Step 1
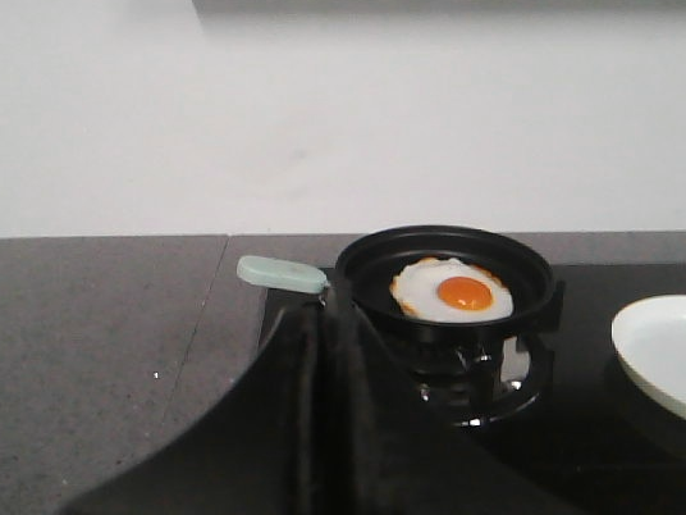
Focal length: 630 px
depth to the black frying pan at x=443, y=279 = 19.6 inches
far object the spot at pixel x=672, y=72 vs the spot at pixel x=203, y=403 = the spot at pixel x=672, y=72
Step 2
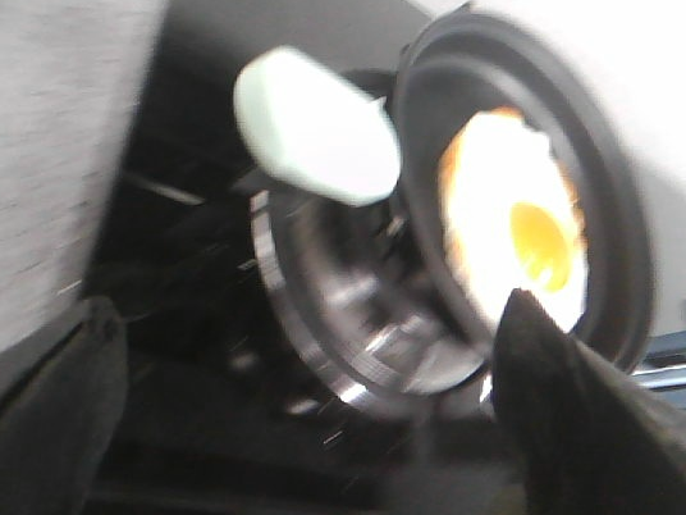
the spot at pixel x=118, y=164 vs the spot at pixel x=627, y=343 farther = the spot at pixel x=627, y=343
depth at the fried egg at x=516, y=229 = 10.9 inches
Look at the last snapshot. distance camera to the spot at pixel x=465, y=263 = 9.7 inches
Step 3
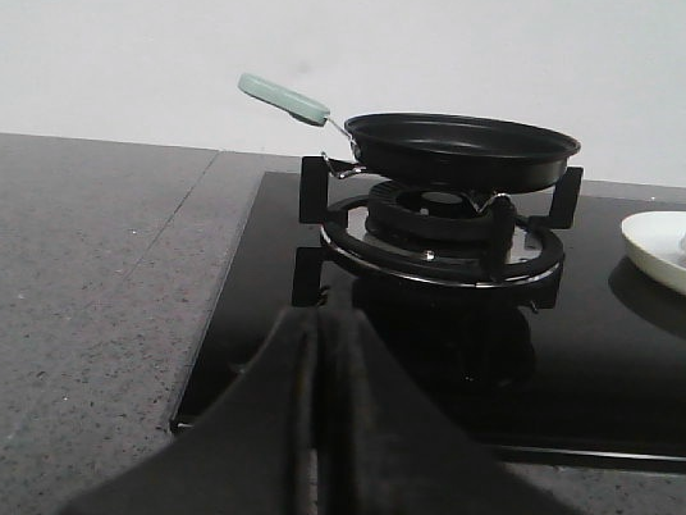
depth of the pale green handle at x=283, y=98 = 15.0 inches
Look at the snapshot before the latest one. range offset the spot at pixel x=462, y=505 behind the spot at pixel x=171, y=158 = 2.1 inches
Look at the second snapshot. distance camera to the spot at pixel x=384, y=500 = 11.2 inches
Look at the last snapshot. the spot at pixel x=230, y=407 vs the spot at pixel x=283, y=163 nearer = the spot at pixel x=230, y=407
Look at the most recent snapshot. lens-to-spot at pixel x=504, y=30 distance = 27.1 inches
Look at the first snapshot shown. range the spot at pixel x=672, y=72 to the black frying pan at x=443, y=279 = 16.7 inches
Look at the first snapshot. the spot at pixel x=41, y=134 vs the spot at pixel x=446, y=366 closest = the spot at pixel x=446, y=366
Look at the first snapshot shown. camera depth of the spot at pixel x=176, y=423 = 18.4 inches
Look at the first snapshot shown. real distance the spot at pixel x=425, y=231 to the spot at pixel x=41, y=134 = 18.4 inches
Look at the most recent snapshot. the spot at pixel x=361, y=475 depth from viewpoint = 2.8 inches
